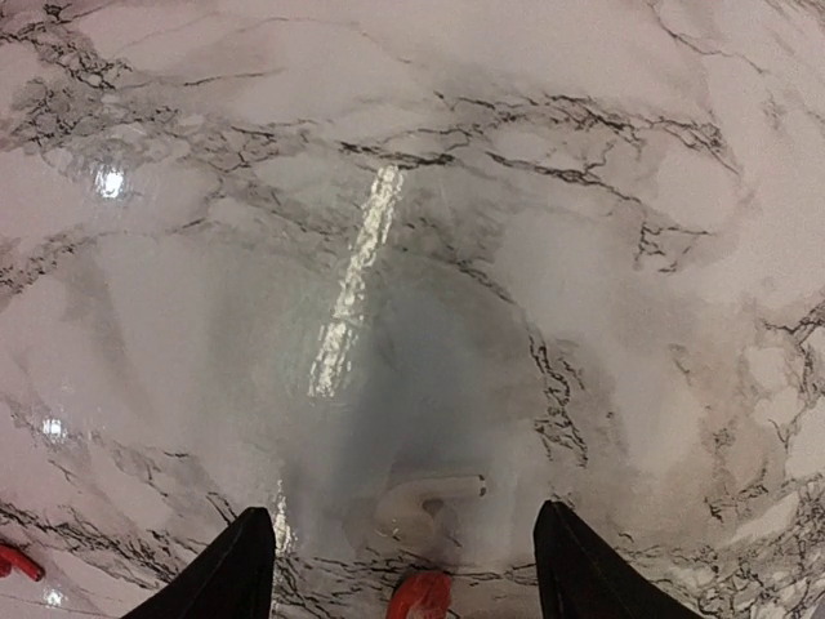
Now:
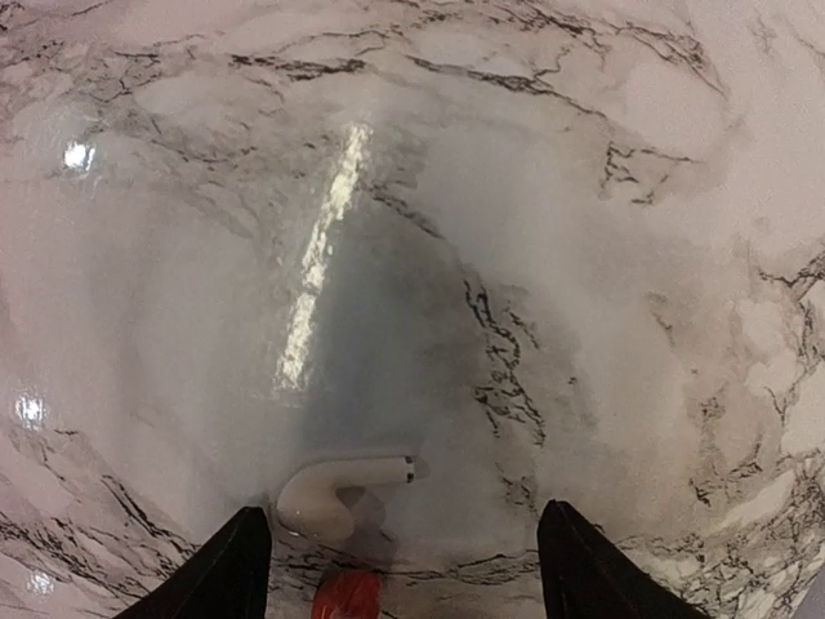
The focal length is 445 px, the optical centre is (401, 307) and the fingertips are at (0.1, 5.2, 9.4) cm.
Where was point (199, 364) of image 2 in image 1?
[309, 399]
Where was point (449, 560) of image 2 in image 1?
[506, 563]
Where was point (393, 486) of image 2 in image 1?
[467, 500]
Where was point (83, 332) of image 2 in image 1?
[201, 369]
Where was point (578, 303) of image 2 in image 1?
[615, 353]
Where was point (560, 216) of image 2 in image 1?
[603, 284]
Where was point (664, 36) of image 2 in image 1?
[689, 126]
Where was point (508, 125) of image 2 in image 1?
[565, 211]
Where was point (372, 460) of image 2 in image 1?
[452, 477]
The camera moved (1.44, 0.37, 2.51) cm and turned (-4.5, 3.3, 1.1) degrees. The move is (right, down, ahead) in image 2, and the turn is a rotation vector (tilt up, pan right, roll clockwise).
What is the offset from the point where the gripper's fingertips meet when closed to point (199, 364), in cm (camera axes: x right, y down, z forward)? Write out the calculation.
In image 1: (309, 399)
Lens distortion: too large to triangulate
Estimated depth ≈ 9.1 cm
Right of the camera ≈ -4.5 cm
Down from the camera ≈ 1.3 cm
From the fingertips = (right, down, depth) − fingertips = (-4.5, 1.3, 9.1) − (0.1, 5.2, 9.4) = (-4.6, -3.9, -0.3) cm
Would closing now pinch that exact spot? no
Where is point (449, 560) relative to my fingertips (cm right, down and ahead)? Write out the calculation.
In image 1: (506, 563)
Lens distortion: too large to triangulate
Estimated depth ≈ 10.1 cm
Right of the camera ≈ 1.2 cm
Down from the camera ≈ 6.5 cm
From the fingertips = (right, down, depth) − fingertips = (1.2, 6.5, 10.1) − (0.1, 5.2, 9.4) = (1.1, 1.3, 0.7) cm
Would closing now pinch that exact spot? maybe
